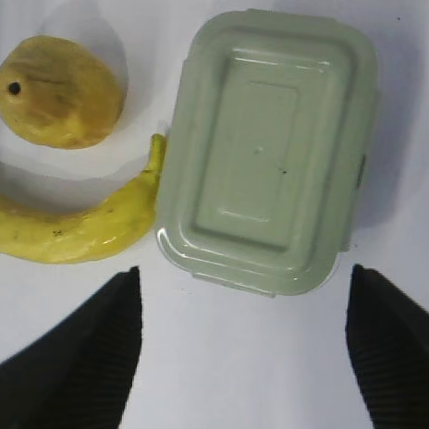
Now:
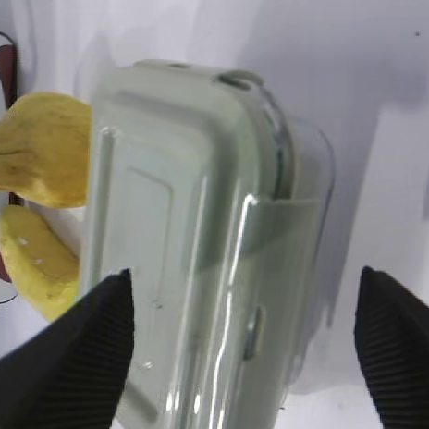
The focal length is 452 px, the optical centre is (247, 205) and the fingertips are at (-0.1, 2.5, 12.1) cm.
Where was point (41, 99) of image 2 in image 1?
[58, 41]
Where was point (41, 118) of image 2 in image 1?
[70, 57]
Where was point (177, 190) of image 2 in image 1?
[304, 90]
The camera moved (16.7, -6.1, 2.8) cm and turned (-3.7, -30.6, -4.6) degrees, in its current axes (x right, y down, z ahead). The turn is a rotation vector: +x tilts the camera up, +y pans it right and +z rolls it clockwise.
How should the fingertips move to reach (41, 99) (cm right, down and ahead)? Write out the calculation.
In image 1: (58, 41)
Lens distortion: small
Without the rotation = (58, 41) rotated by (3.7, 30.6, 4.6) degrees = (322, 14)
Shift in x = 322 - 41 = 281 px
Pixels from centre = 322 - 247 = 75 px
Depth = (focal length * move right - pixels from centre * move ahead) / shift = (452 * 16.7 - 75 * 2.8) / 281 = (7548.4 - 210) / 281 = 7338.4 / 281 = 26.1 cm
Right of the camera ~ -11.8 cm
Down from the camera ~ -6.0 cm
From the fingertips = (right, down, depth) - fingertips = (-11.8, -6.0, 26.1) - (-0.1, 2.5, 12.1) = (-11.7, -8.5, 14.0) cm
Is that point where the fingertips would close? no
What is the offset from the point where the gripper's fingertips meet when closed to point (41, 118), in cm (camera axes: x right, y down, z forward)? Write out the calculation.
In image 1: (70, 57)
Lens distortion: small
Without the rotation = (70, 57) rotated by (3.7, 30.6, 4.6) degrees = (332, 28)
Shift in x = 332 - 41 = 291 px
Pixels from centre = 332 - 247 = 85 px
Depth = (focal length * move right - pixels from centre * move ahead) / shift = (452 * 16.7 - 85 * 2.8) / 291 = (7548.4 - 238) / 291 = 7310.4 / 291 = 25.1 cm
Right of the camera ~ -11.3 cm
Down from the camera ~ -4.7 cm
From the fingertips = (right, down, depth) - fingertips = (-11.3, -4.7, 25.1) - (-0.1, 2.5, 12.1) = (-11.2, -7.2, 13.0) cm
Is that point where the fingertips would close? no
